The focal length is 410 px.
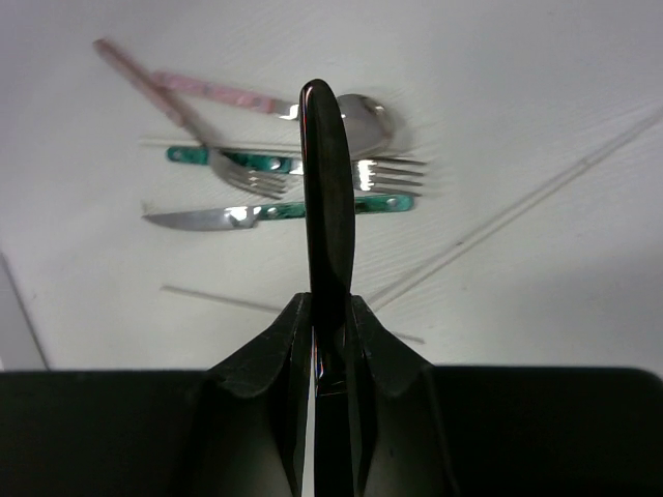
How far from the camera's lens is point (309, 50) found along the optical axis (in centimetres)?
28.6

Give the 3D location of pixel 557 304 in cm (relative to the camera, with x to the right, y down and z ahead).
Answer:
(14.5, 3.7, 25.4)

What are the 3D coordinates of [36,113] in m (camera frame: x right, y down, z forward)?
(-0.281, -0.129, 0.389)

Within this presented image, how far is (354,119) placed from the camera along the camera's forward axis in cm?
25.8

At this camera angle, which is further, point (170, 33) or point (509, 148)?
point (170, 33)

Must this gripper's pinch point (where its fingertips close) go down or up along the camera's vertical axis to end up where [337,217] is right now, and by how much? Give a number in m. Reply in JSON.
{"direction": "up", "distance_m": 0.030}

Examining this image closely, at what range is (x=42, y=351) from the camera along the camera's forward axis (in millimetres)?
441

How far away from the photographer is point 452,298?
0.278 meters

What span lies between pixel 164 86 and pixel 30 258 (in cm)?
25.0

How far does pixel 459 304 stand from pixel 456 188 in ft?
0.256

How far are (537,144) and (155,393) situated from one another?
10.46 inches

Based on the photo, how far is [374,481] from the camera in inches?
2.73

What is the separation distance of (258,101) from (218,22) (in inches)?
2.85

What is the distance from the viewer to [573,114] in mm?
236

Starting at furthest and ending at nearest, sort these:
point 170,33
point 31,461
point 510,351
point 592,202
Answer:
1. point 170,33
2. point 510,351
3. point 592,202
4. point 31,461

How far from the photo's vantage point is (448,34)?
0.833 ft

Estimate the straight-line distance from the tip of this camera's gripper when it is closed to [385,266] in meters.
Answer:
0.148

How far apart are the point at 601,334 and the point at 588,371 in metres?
0.264

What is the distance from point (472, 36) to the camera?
9.81 inches

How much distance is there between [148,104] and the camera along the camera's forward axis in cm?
34.2

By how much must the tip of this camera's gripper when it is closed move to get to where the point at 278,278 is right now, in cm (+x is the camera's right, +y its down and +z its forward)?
(-3.9, 0.4, 17.4)

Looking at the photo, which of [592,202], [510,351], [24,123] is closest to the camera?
[592,202]

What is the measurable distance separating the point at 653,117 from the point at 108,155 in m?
0.404

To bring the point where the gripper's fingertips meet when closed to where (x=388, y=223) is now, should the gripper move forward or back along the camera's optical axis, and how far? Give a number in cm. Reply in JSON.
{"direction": "forward", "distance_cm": 13.6}

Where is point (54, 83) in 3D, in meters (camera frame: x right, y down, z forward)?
(-0.254, -0.152, 0.375)

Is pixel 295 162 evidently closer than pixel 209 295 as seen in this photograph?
Yes

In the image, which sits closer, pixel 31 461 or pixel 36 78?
pixel 31 461
